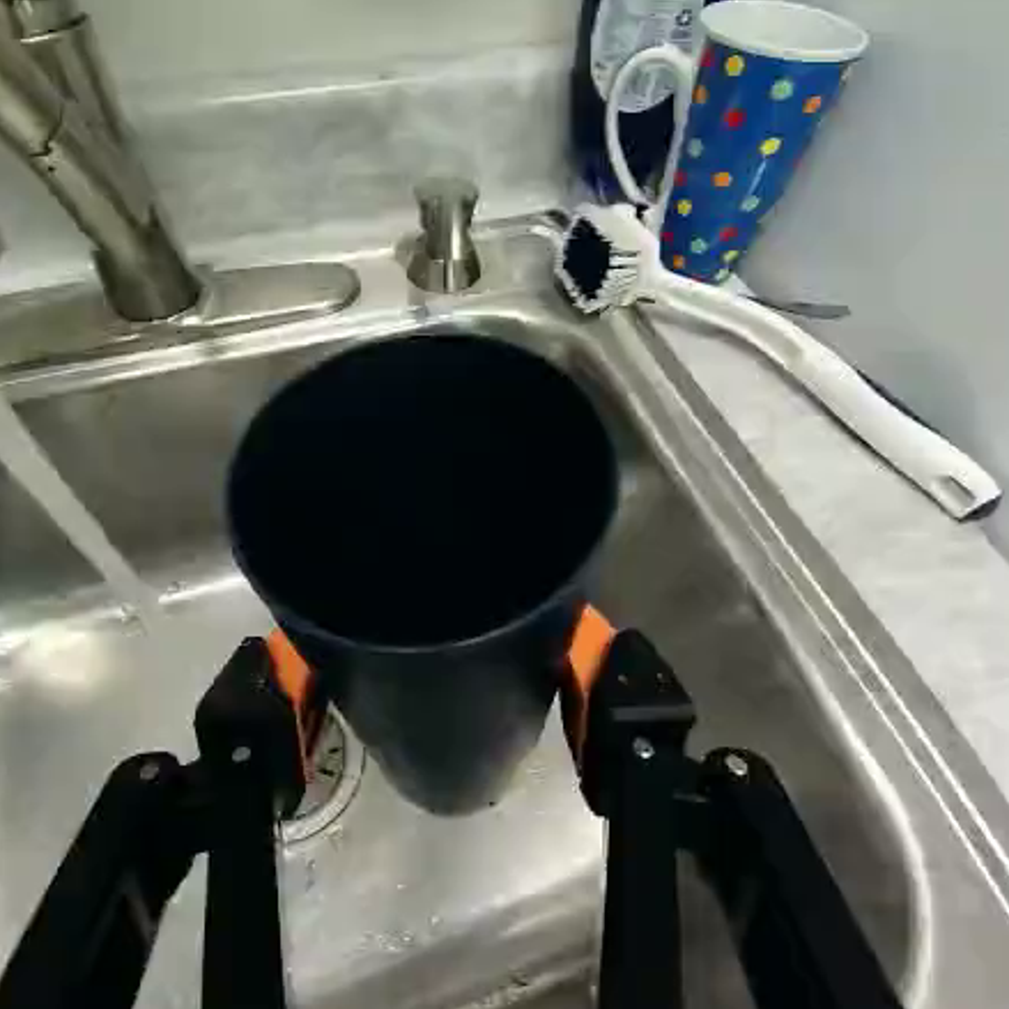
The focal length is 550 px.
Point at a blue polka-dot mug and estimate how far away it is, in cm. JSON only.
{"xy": [771, 70], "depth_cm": 27.1}
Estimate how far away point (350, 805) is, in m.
0.41
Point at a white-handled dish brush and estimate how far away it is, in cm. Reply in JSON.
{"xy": [607, 265], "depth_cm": 33.4}
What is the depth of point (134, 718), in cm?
42.3
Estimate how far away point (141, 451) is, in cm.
37.7
